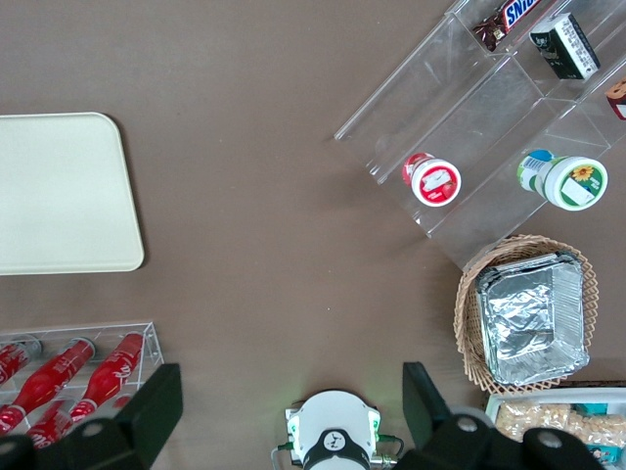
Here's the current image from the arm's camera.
1. Is the spot at (x=394, y=239) further away from the camera than the spot at (x=189, y=42)?
yes
2. Less than 10 inches from the camera: is that where the spot at (x=504, y=384) is?
no
3. When you look at this picture and think about how far things are from the camera, which would you say is nearer, the spot at (x=150, y=263) or the spot at (x=388, y=453)?
The spot at (x=150, y=263), I think.
4. what depth is the spot at (x=250, y=86) at
Answer in inches.
Somewhere near 22.4 inches.
5. The spot at (x=307, y=361) — depth? Answer in inches.
The spot at (x=307, y=361) sits about 28.5 inches away.
6. Now find how far the spot at (x=150, y=263) is from the spot at (x=394, y=239). Answer in inches.
16.3 inches or so.
